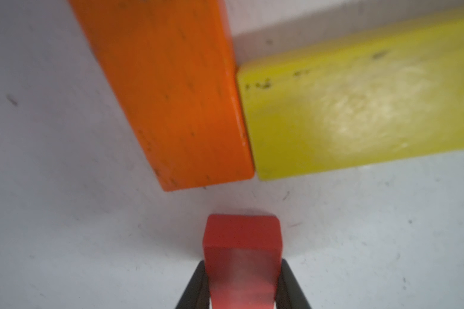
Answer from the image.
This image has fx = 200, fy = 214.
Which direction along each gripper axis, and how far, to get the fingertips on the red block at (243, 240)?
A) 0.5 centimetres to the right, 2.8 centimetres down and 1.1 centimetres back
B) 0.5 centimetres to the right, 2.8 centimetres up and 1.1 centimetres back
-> B)
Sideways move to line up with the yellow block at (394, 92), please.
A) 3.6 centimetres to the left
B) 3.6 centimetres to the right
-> B)
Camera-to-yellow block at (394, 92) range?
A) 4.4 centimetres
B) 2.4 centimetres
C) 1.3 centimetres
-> A)
